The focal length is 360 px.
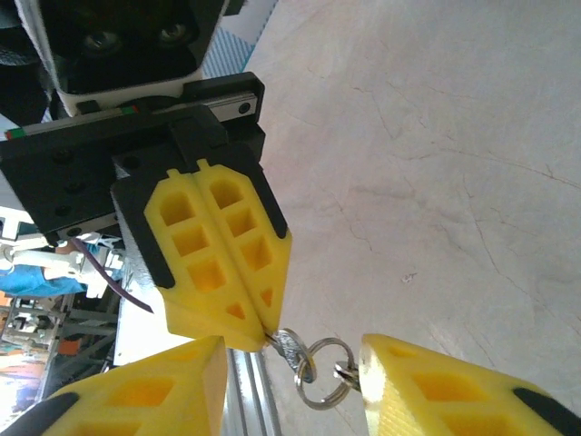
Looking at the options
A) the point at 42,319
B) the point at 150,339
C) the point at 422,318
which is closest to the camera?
the point at 422,318

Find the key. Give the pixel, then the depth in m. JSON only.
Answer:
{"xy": [290, 349], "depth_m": 0.102}

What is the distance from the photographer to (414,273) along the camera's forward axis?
0.706ft

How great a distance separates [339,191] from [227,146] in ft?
0.598

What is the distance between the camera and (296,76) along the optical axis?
431mm

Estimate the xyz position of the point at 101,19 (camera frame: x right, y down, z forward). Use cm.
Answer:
(-4.2, -4.6, 8.1)

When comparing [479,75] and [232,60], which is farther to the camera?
[232,60]

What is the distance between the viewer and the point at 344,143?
0.312 meters

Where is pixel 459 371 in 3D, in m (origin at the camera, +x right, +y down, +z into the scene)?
(0.034, 0.030, 0.069)

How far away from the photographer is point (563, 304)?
0.149 meters

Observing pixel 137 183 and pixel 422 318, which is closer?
pixel 137 183

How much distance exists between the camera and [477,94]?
211 mm

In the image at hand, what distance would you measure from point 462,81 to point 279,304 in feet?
0.631

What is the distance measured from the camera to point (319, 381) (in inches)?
10.19

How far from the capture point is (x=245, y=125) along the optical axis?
0.554 ft

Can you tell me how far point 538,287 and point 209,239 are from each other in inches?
5.77

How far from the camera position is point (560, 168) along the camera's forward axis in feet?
0.537

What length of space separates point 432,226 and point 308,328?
0.131 meters
